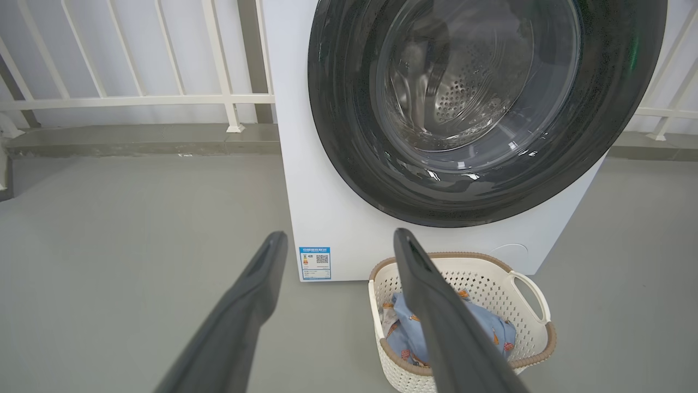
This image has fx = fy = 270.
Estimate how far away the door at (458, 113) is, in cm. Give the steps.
True size ~ 46.6 cm
Edges: (312, 113), (632, 113)
Apparent size = 632 - 312 = 320 px
Distance from the camera = focal length * true size / apparent size = 270 * 46.6 / 320 = 39.3 cm
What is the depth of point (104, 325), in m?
0.527
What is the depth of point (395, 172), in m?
0.438
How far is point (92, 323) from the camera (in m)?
0.529
